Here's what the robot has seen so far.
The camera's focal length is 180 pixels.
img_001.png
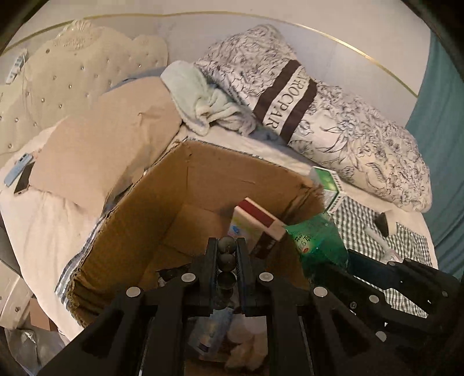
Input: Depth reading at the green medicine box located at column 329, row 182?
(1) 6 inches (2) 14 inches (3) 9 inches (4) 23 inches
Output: (2) 14 inches
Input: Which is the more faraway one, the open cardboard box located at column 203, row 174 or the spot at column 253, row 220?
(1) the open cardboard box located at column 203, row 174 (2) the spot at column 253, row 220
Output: (1) the open cardboard box located at column 203, row 174
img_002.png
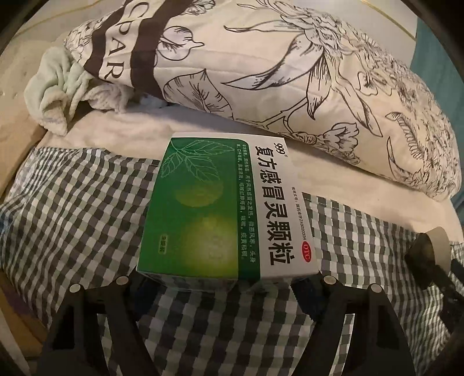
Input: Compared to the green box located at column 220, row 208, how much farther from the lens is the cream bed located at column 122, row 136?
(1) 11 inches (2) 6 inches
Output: (2) 6 inches
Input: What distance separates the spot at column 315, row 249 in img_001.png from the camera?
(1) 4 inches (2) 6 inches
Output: (1) 4 inches
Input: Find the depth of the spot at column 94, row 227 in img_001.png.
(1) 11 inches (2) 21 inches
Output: (1) 11 inches
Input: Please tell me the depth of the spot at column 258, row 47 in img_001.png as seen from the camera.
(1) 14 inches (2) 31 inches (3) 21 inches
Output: (3) 21 inches
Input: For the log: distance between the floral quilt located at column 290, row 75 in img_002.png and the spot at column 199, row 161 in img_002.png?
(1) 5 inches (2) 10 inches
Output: (1) 5 inches
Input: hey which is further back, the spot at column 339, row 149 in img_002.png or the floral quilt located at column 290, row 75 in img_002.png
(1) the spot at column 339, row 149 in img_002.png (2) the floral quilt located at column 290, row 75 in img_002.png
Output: (1) the spot at column 339, row 149 in img_002.png
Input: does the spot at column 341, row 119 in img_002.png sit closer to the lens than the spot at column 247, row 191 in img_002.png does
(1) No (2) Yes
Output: (1) No
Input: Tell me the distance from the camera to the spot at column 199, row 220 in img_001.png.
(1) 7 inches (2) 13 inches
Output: (2) 13 inches
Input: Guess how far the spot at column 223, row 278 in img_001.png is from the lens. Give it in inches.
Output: 4 inches
